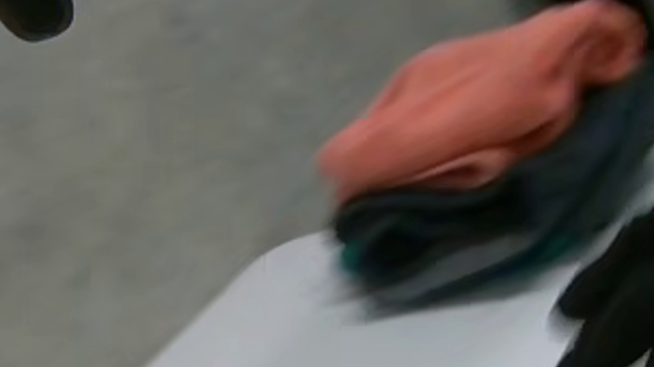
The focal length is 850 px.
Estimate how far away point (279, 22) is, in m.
1.08
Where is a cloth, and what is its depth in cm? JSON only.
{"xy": [480, 102], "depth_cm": 56.9}
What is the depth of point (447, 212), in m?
0.58
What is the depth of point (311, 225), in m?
1.05
